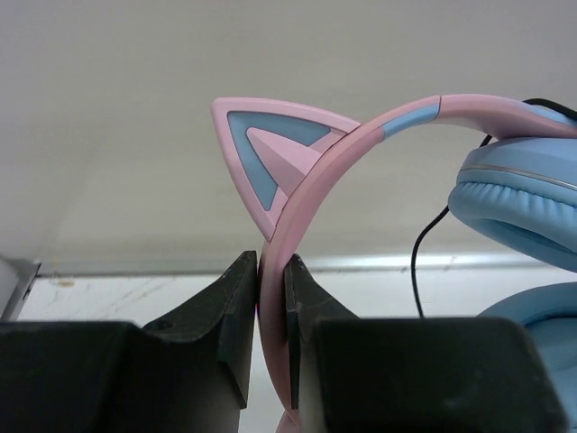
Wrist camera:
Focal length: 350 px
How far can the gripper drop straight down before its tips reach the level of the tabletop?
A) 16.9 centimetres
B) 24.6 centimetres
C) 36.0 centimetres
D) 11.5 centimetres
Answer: C
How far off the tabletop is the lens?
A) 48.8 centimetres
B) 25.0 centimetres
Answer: A
